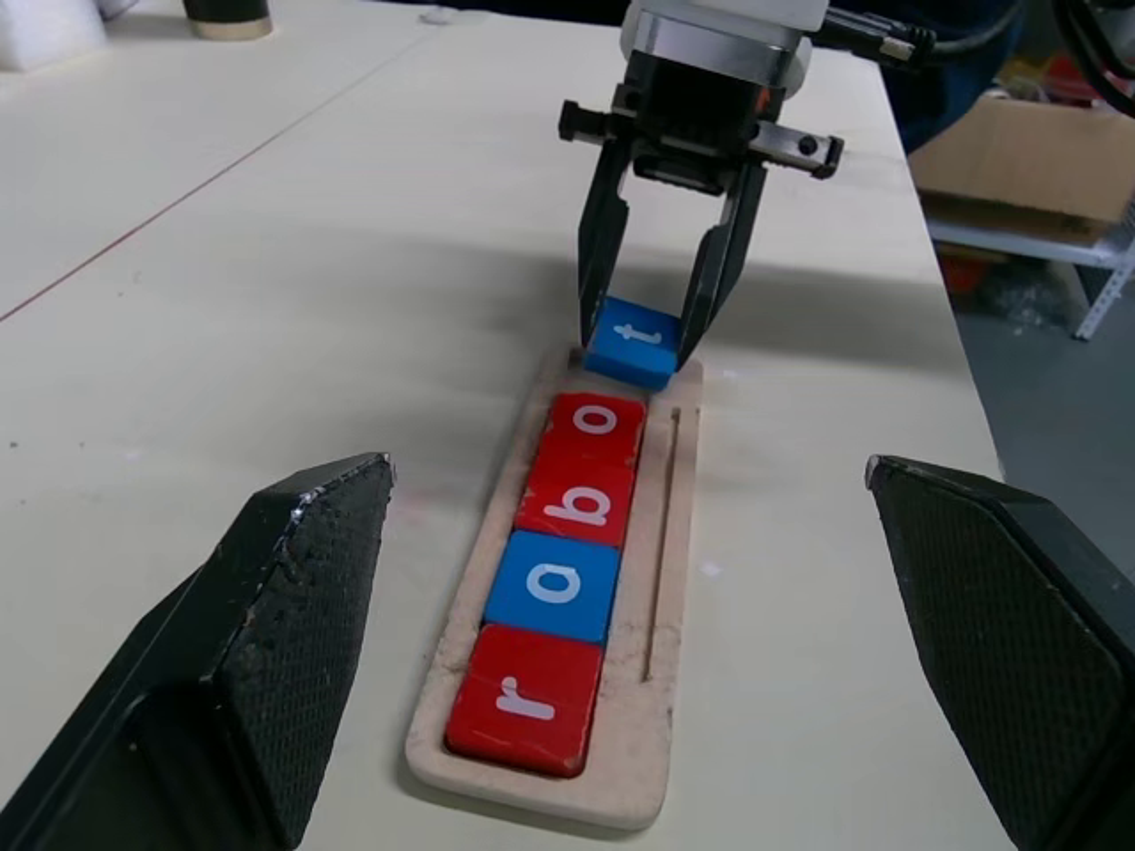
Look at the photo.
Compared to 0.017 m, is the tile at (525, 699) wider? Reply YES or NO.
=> YES
